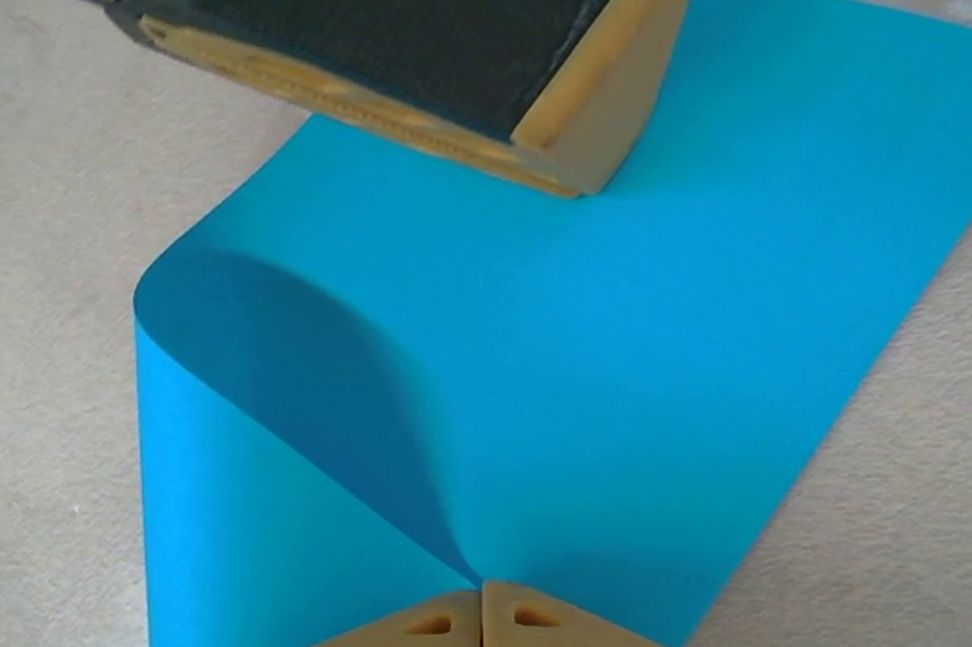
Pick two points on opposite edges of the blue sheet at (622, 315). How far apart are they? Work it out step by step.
True span ≈ 12.8 cm
Edges: (139, 418), (954, 245)
Span in pixels = sqrt((954 - 139)^2 + (418 - 245)^2) = 833 px
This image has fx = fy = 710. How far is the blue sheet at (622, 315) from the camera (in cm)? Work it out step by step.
Depth = focal length * true span / span in pixels = 710 * 12.8 / 833 = 10.9 cm
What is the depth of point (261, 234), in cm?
12.3
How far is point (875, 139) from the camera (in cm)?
10.1
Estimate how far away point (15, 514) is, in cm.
12.6
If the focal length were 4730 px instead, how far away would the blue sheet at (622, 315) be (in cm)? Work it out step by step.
Depth = focal length * true span / span in pixels = 4730 * 12.8 / 833 = 72.7 cm
